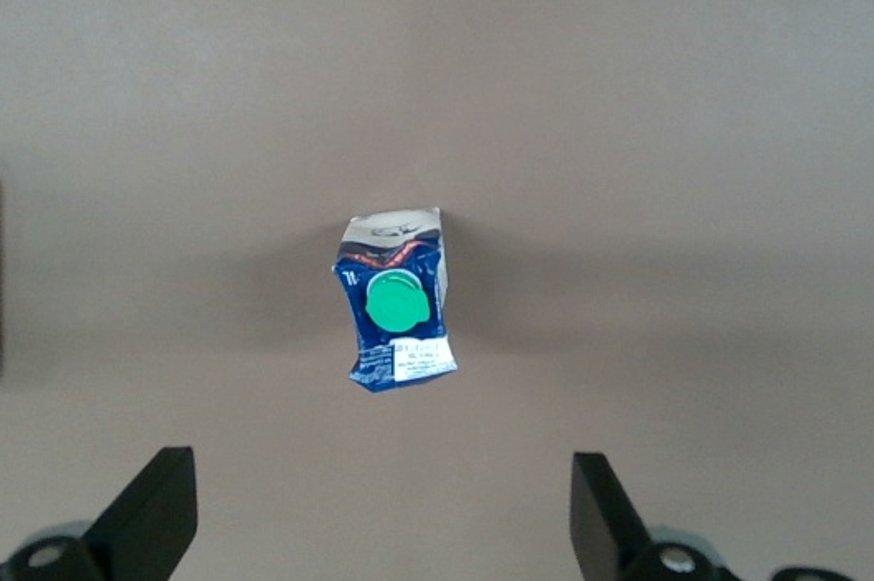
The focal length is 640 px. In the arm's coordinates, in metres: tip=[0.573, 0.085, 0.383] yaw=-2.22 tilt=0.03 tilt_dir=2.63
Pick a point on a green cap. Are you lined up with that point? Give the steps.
Green cap: pixel (397, 302)
Where the gripper would land: (407, 297)
Offset right in the image ~ -0.005 m
Offset up in the image ~ -0.004 m
Image right, in the arm's axes = (cos(yaw), sin(yaw)) = (cos(-2.22), sin(-2.22)) = (-0.605, -0.797)
Image up, in the arm's axes = (-sin(yaw), cos(yaw)) = (0.797, -0.605)
Move = offset right * image right + offset up * image up = -0.005 * (-0.605, -0.797) + (-0.004) * (0.797, -0.605) = (0.000, 0.006) m
Goal = tip + move = (0.573, 0.085) + (0.000, 0.006) = (0.573, 0.091) m
Distance to move = sqrt(0.000**2 + 0.006**2) = 0.006 m
Lined up (within 0.02 m)? 0.006 < 0.02, so yes
